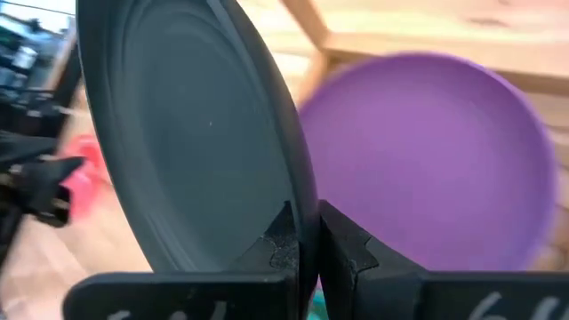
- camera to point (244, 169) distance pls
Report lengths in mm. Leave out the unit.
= 135
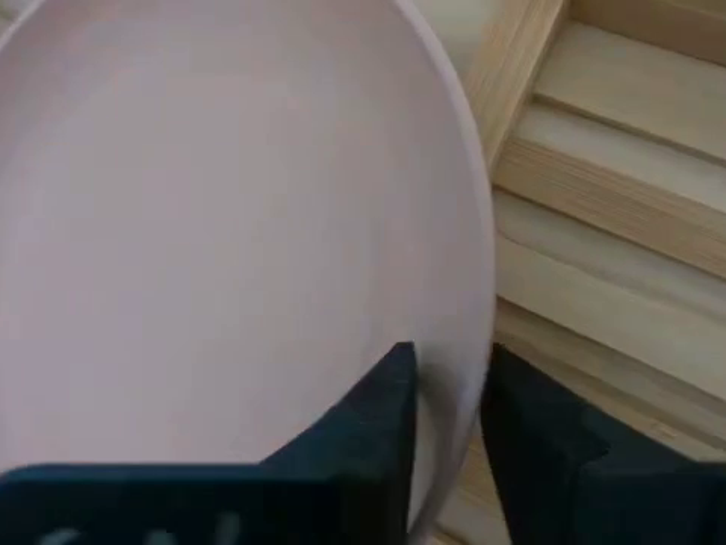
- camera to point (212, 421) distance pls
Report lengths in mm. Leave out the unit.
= 143
